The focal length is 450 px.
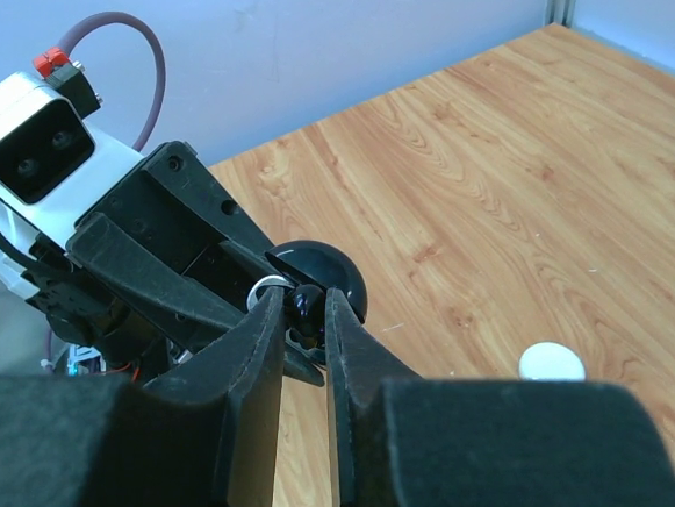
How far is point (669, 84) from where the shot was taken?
1.948ft

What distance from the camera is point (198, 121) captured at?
67.0cm

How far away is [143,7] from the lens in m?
0.545

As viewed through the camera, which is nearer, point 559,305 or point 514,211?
point 559,305

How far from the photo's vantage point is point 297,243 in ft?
0.571

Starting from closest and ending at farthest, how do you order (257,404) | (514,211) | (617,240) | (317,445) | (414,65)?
(257,404) < (317,445) < (617,240) < (514,211) < (414,65)

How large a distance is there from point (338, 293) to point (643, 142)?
0.555 m

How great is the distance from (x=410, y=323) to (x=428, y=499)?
42.5 cm

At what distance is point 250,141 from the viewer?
725 mm

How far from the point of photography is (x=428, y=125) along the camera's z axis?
64.3 cm

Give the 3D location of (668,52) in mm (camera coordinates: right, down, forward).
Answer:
(463, -280, 631)

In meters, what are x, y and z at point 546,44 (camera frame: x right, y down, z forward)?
(0.333, -0.332, 0.714)

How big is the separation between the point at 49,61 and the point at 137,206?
7.6 cm

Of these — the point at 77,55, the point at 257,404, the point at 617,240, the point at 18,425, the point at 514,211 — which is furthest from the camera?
the point at 77,55

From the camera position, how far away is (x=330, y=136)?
0.676m

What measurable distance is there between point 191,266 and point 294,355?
0.262 feet

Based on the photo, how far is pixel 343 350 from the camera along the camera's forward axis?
0.307 ft

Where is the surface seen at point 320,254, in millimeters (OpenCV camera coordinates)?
(-7, 0, 169)

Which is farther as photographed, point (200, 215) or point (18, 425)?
point (200, 215)

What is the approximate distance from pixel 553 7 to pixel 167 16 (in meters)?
0.625

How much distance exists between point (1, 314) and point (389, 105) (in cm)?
61.6

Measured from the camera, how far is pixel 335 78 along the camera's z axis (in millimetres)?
707

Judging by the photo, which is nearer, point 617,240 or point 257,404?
point 257,404
